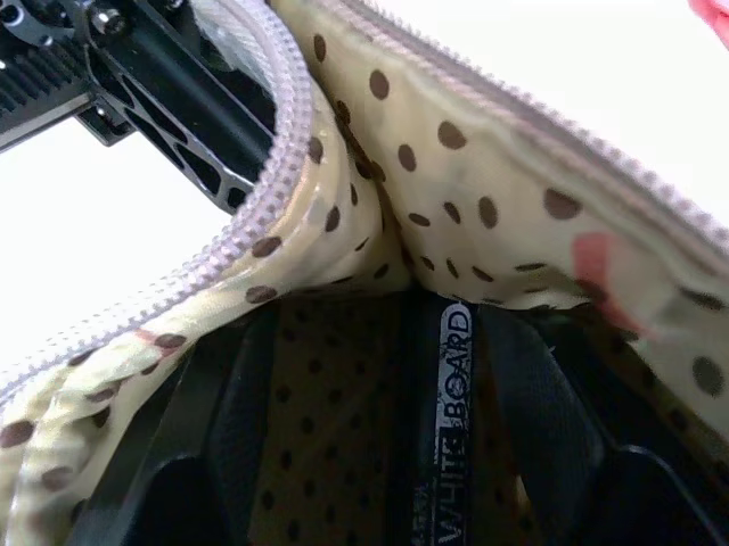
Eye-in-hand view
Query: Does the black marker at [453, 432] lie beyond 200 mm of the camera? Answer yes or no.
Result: no
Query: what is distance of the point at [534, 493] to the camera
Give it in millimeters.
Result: 73 mm
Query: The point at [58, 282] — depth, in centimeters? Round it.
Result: 23 cm
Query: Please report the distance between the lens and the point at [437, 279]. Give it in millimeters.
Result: 99 mm
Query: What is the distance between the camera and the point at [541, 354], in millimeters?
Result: 71 mm
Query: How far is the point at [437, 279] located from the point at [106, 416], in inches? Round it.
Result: 3 in
